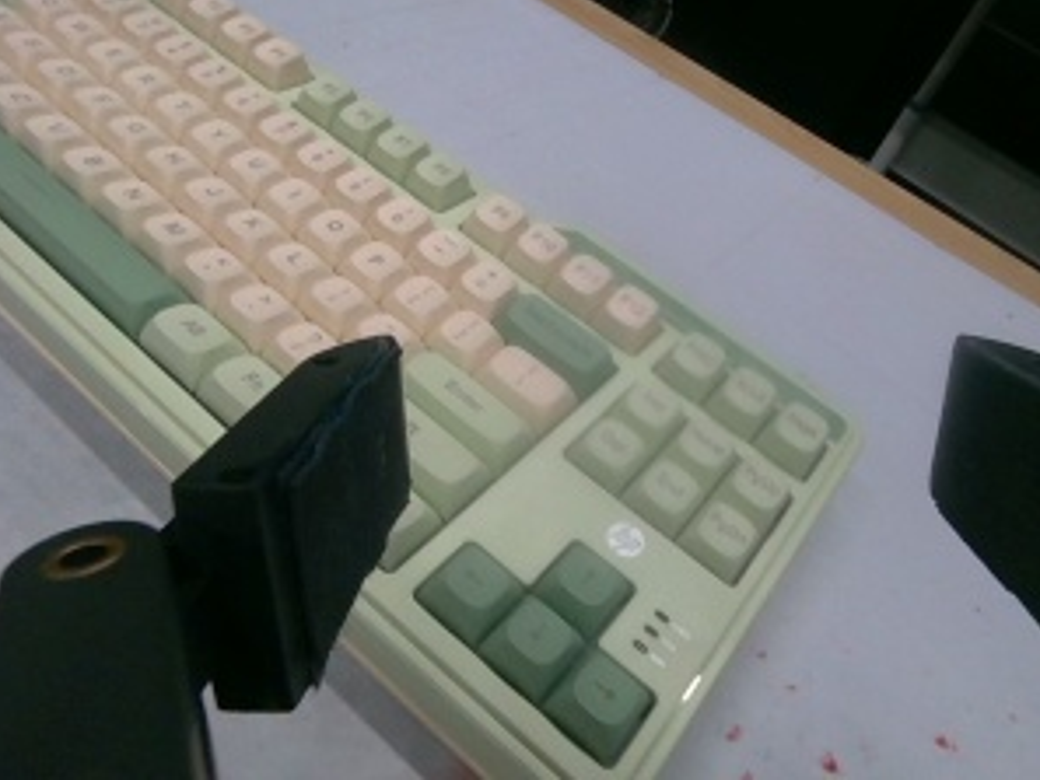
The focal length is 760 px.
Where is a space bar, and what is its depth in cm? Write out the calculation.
Pixel: (47, 215)
Endpoints: (14, 224), (54, 180)
Apparent size = √((54 − 14)² + (224 − 180)²) = 59 px
Physical size ≈ 1.6 cm
Depth = focal length × physical size / apparent size = 760 × 1.6 / 59 = 20.6 cm
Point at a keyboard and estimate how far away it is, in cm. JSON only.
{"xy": [187, 204], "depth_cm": 22.9}
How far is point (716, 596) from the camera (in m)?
0.195
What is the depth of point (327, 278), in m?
0.224
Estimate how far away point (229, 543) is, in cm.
6.6
